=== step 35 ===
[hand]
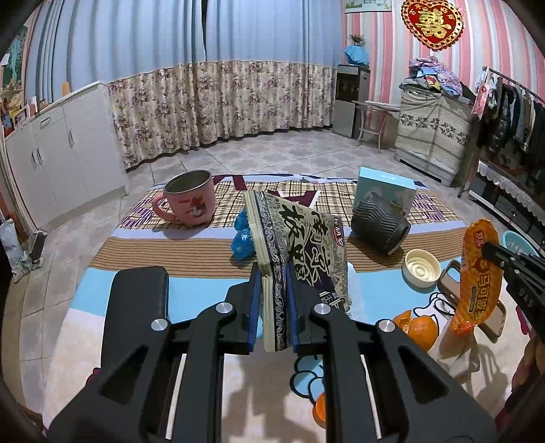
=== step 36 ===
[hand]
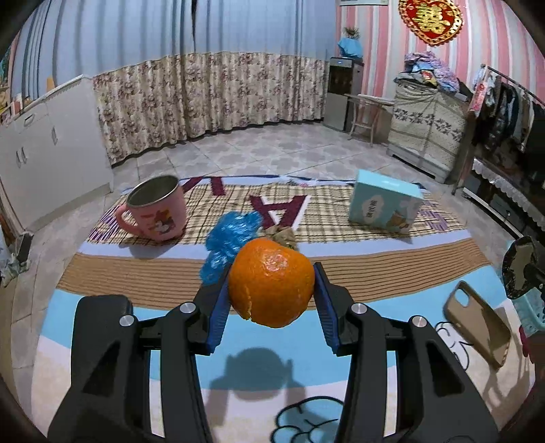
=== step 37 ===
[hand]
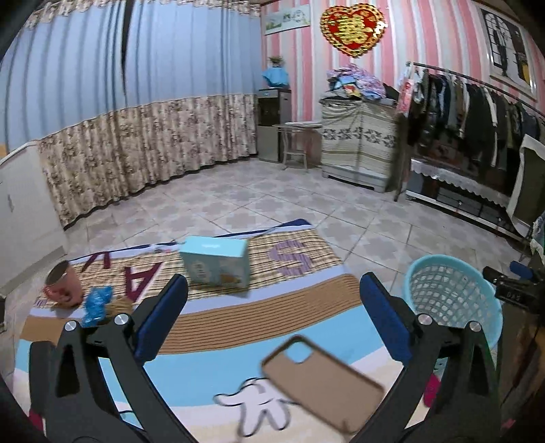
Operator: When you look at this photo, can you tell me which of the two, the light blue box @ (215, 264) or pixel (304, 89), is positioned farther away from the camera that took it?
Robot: pixel (304, 89)
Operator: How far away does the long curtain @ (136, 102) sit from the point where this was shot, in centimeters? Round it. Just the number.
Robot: 163
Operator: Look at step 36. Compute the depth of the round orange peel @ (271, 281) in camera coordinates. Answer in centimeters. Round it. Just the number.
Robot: 9
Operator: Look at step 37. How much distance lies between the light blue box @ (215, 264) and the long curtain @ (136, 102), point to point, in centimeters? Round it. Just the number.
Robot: 227
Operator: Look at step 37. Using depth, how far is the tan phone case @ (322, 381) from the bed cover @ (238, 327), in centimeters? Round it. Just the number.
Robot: 14
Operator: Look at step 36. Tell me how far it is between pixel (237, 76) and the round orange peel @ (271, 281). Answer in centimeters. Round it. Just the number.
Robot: 246
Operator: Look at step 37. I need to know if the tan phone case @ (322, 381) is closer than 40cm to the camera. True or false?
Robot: True
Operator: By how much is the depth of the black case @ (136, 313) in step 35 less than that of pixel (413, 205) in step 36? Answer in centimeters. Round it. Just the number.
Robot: 8
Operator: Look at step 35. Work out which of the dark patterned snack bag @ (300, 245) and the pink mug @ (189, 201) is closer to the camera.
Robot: dark patterned snack bag
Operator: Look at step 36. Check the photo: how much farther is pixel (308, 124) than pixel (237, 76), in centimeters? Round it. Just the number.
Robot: 78
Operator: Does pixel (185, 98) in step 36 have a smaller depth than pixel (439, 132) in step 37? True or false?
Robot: False
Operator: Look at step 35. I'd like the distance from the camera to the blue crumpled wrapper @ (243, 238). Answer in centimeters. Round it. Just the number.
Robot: 26
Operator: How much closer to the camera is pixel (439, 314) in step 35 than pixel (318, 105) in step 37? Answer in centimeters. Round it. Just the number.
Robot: 223
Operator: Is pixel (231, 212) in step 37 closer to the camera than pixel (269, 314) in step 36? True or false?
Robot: False
